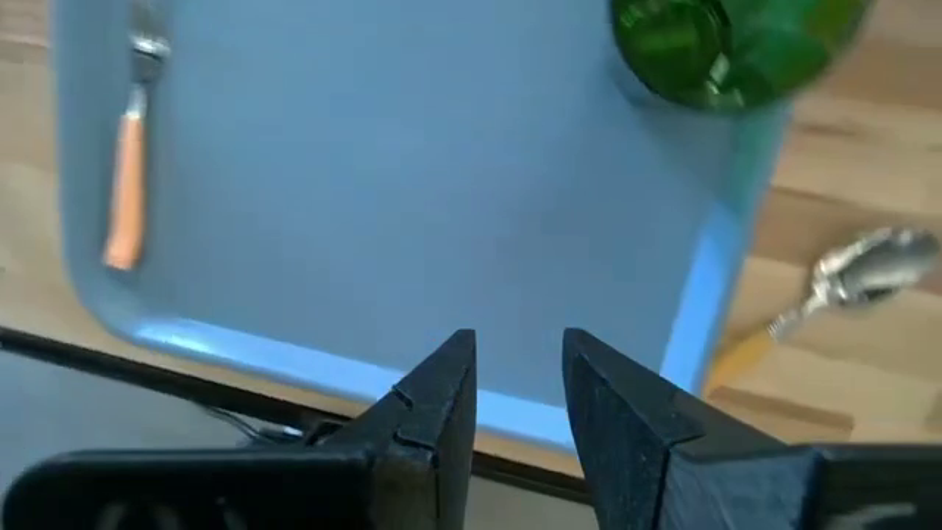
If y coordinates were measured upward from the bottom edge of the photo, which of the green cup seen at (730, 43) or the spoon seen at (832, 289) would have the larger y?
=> the green cup
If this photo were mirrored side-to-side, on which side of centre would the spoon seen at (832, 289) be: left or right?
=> left
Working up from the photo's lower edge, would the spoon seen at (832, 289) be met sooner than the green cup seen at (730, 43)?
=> yes
